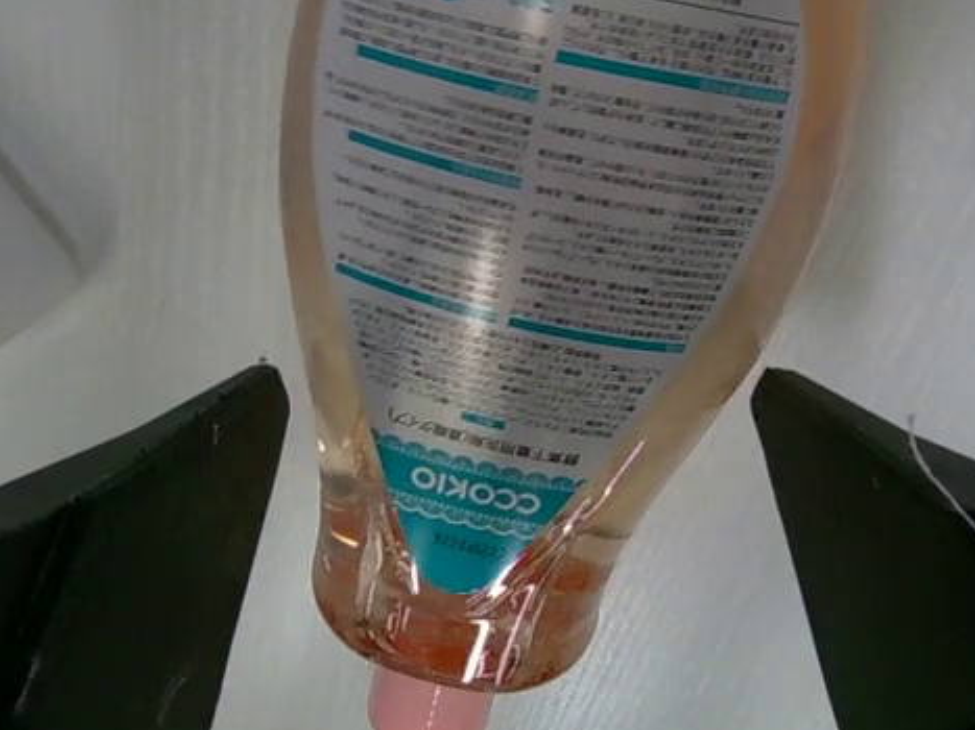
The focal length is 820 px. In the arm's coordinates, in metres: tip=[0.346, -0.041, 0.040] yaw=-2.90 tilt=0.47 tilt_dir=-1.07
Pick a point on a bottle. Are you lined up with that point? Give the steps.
Bottle: at (577, 46)
Spot straight below the gripper: (525, 390)
Offset right in the picture ≈ 0.009 m
Offset up in the picture ≈ 0.065 m
Picture right, in the arm's axes = (cos(yaw), sin(yaw)) = (cos(-2.90), sin(-2.90)) = (-0.971, -0.239)
Picture up, in the arm's axes = (-sin(yaw), cos(yaw)) = (0.239, -0.971)
Move = offset right × picture right + offset up × picture up = 0.009 × (-0.971, -0.239) + 0.065 × (0.239, -0.971) = (0.007, -0.065) m
New position = tip + move = (0.346, -0.041) + (0.007, -0.065) = (0.353, -0.106) m
Distance to move = √(0.007² + (-0.065)²) = 0.065 m
Lined up (within 0.02 m)? 0.065 ≥ 0.02, so no
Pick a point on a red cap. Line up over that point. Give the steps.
Red cap: at (422, 720)
Spot straight below the gripper: (525, 390)
Offset right in the picture ≈ -0.023 m
Offset up in the picture ≈ -0.087 m
Picture right, in the arm's axes = (cos(yaw), sin(yaw)) = (cos(-2.90), sin(-2.90)) = (-0.971, -0.239)
Picture up, in the arm's axes = (-sin(yaw), cos(yaw)) = (0.239, -0.971)
Move = offset right × picture right + offset up × picture up = -0.023 × (-0.971, -0.239) + (-0.087) × (0.239, -0.971) = (0.002, 0.090) m
New position = tip + move = (0.346, -0.041) + (0.002, 0.090) = (0.348, 0.049) m
Distance to move = √(0.002² + 0.090²) = 0.090 m
Lined up before the move (within 0.02 m)? 0.090 ≥ 0.02, so no
